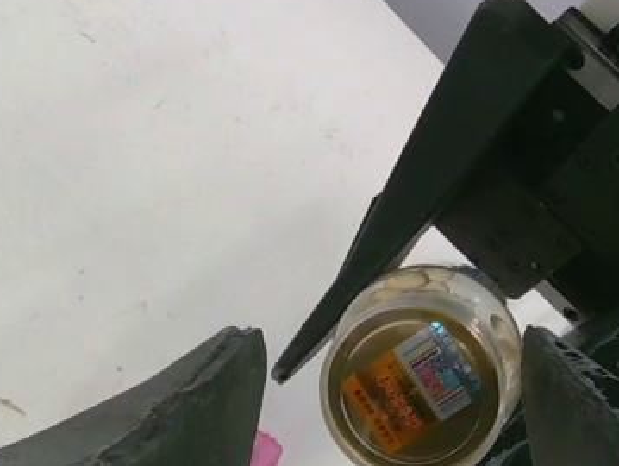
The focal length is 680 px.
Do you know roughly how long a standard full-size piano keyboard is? About 1.2 metres
Of point (7, 323) and the bottle at (419, 380), which is a longer way from the camera? Point (7, 323).
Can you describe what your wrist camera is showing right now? I see a clear container with a gold-coloured round end, which carries a sticker that is partly orange and partly silvery with a printed code. Black gripper parts surround it, and behind them is a white surface with scattered small marks. A bit of something bright pink shows at the bottom edge.
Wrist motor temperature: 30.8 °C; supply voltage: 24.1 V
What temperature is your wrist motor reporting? 30.8 °C
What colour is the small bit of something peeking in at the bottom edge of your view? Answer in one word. Pink
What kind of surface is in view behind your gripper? A white surface with small marks
